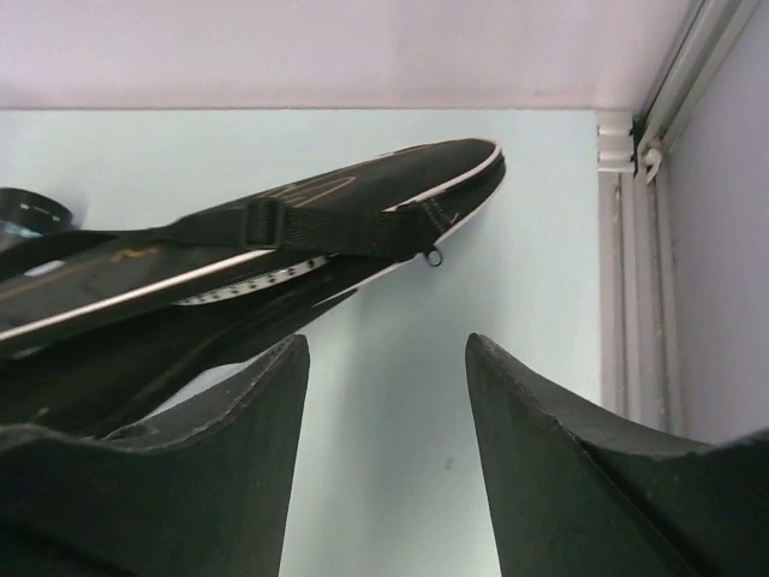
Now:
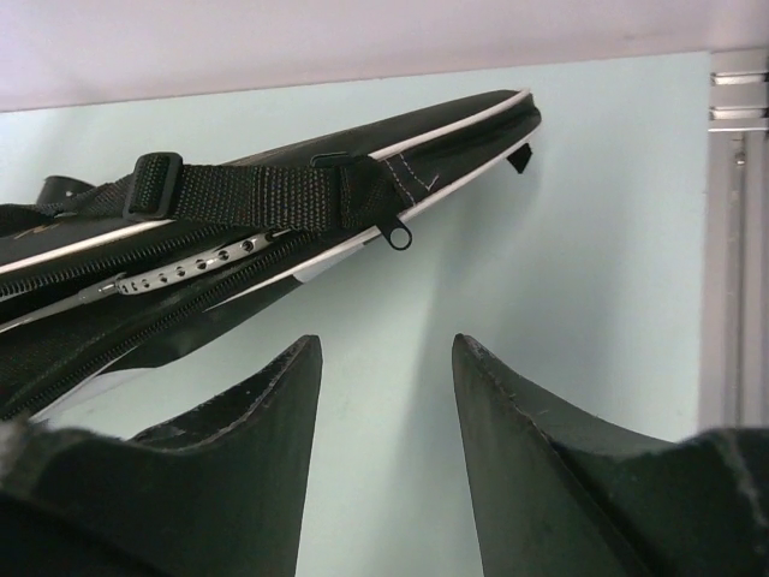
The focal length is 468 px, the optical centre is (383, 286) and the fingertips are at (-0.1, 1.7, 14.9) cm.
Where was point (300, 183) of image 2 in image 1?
[386, 224]
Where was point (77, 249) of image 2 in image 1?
[208, 271]
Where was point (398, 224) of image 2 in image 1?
[433, 248]
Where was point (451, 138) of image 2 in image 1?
[463, 184]
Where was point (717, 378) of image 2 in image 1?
[612, 372]
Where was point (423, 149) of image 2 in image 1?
[446, 193]
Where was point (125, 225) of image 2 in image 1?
[240, 253]
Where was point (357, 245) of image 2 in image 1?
[403, 264]
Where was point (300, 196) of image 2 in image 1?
[384, 233]
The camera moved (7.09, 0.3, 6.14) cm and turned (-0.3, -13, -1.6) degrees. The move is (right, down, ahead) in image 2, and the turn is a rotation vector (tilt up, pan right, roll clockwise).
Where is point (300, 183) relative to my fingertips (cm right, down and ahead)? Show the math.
Same point in image 1: (386, 224)
Lens distortion: small
Corrected for the turn = (386, 224) rotated by (0.3, 13, 1.6) degrees = (496, 221)
Parallax in x = 496 − 300 = 196 px
Pixels from centre = 496 − 383 = 113 px
Depth = (focal length × move right − pixels from centre × move ahead) / parallax = (468 × 7.09 − 113 × 6.14) / 196 = (3318.12 − 693.82) / 196 = 2624.3 / 196 = 13.4 cm
Right of the camera = (x − centre x) × depth / focal length = (300 − 383) × 13.4 / 468 = -2.4 cm
Down from the camera = (y − centre y) × depth / focal length = (183 − 286) × 13.4 / 468 = -2.9 cm
Offset = (right, down, depth) − fingertips = (-2.4, -2.9, 13.4) − (-0.1, 1.7, 14.9) = (-2.3, -4.6, -1.5) cm
Is that point where the fingertips would close? no
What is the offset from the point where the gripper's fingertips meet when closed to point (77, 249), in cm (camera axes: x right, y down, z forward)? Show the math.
Same point in image 1: (208, 271)
Lens distortion: small
Corrected for the turn = (208, 271) rotated by (0.3, 13, 1.6) degrees = (322, 266)
Parallax in x = 322 − 77 = 245 px
Pixels from centre = 322 − 383 = -61 px
Depth = (focal length × move right − pixels from centre × move ahead) / parallax = (468 × 7.09 − (-61) × 6.14) / 245 = (3318.12 − (-374.54)) / 245 = 3692.66 / 245 = 15.1 cm
Right of the camera = (x − centre x) × depth / focal length = (77 − 383) × 15.1 / 468 = -9.9 cm
Down from the camera = (y − centre y) × depth / focal length = (249 − 286) × 15.1 / 468 = -1.2 cm
Offset = (right, down, depth) − fingertips = (-9.9, -1.2, 15.1) − (-0.1, 1.7, 14.9) = (-9.8, -2.9, 0.2) cm
Is that point where the fingertips would close? no
